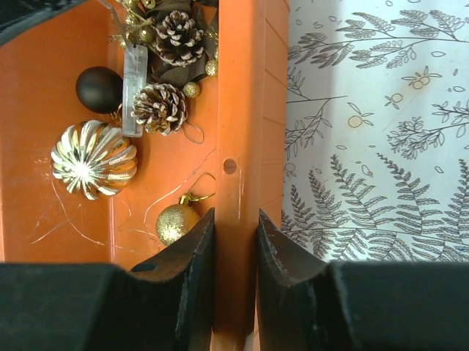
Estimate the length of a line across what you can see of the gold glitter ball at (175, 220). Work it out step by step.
Real span ≈ 3.5 cm
Endpoints: (159, 237), (189, 207)
Span in the image = √((189 − 159)² + (237 − 207)²) = 42 px
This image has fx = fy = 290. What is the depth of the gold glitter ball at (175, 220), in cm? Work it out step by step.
Depth = focal length × real span / span in the image = 290 × 3.5 / 42 = 24.2 cm
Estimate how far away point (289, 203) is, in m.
0.219
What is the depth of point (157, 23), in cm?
22.7
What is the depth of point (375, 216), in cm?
18.7
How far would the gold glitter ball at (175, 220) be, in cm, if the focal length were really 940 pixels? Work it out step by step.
Depth = focal length × real span / span in the image = 940 × 3.5 / 42 = 78.3 cm
